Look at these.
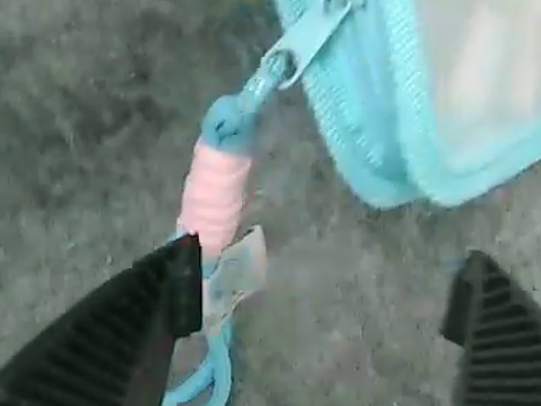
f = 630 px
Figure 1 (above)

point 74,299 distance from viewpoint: 21.1 cm
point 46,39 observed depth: 21.6 cm
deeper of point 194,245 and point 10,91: point 10,91
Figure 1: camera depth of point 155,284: 11.8 cm
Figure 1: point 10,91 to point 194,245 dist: 11.9 cm
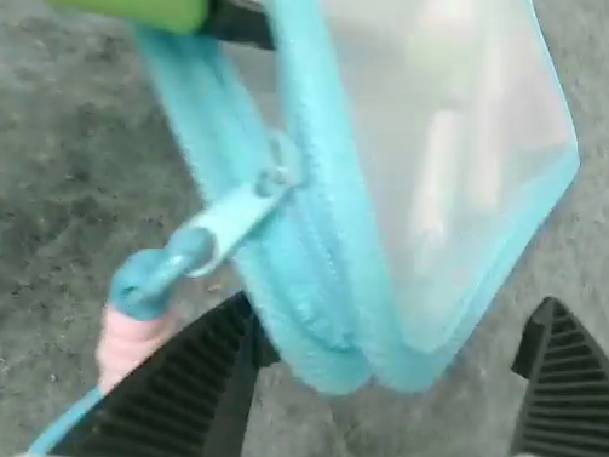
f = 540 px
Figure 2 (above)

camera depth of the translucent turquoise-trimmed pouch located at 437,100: 23.0 cm
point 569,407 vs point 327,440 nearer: point 569,407
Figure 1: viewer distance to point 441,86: 23.8 cm
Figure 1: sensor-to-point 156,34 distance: 22.6 cm
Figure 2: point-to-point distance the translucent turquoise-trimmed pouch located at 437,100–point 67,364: 17.3 cm
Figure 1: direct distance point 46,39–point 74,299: 9.1 cm
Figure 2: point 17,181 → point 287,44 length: 12.3 cm
